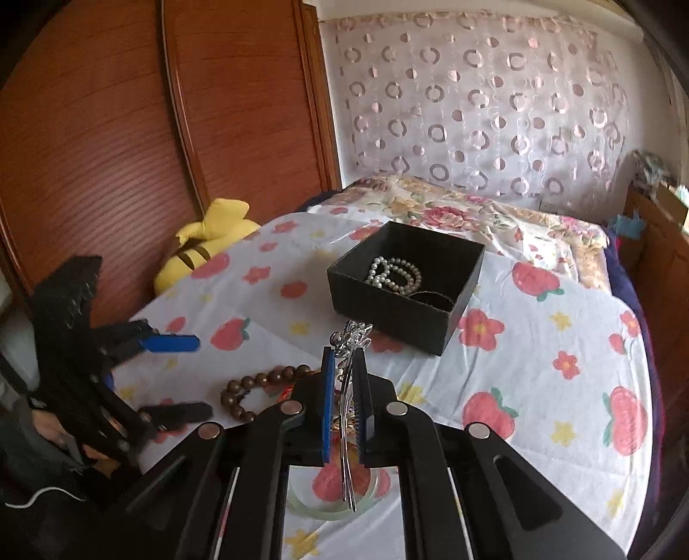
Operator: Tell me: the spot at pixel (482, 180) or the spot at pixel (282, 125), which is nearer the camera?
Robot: The spot at pixel (282, 125)
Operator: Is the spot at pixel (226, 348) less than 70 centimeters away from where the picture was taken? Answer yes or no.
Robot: Yes
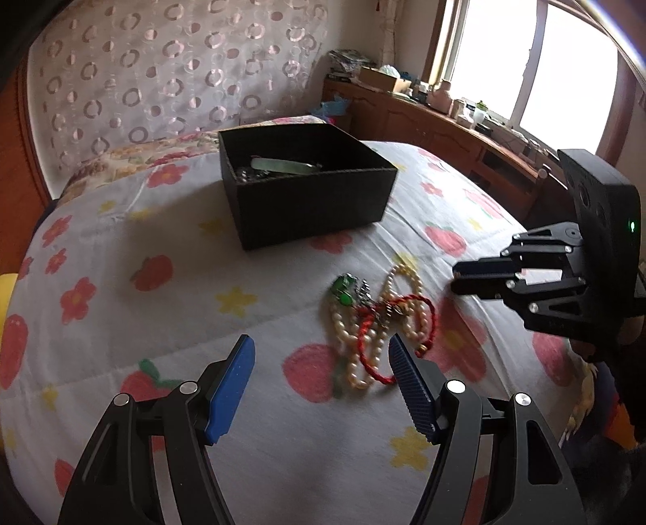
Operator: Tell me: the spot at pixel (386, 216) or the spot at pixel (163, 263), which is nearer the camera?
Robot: The spot at pixel (163, 263)
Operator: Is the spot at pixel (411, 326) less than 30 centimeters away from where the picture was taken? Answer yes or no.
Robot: Yes
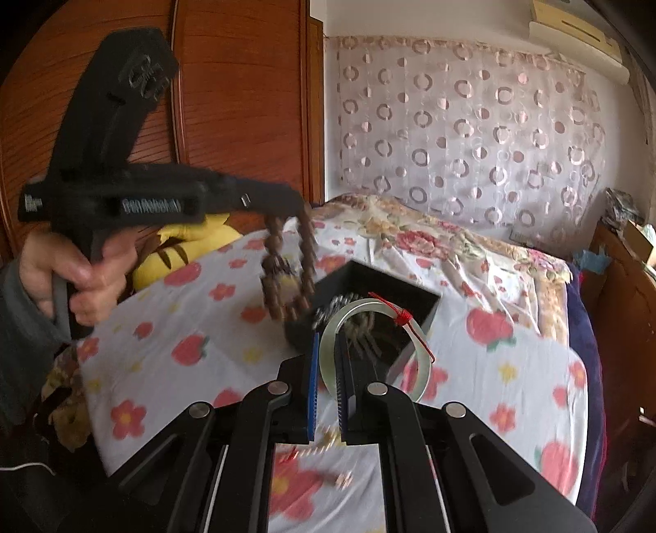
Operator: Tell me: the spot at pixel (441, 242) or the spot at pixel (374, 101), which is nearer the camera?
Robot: The spot at pixel (441, 242)
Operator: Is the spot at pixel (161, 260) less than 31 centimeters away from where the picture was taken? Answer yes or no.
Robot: No
